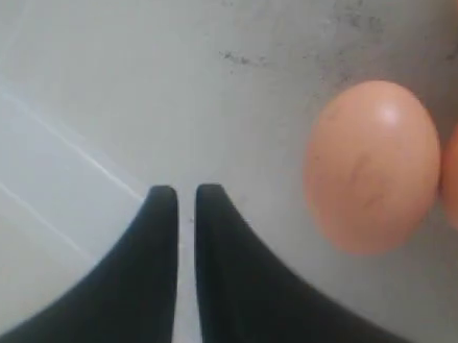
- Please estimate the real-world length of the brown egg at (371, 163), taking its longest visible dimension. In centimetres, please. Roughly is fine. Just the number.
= 5
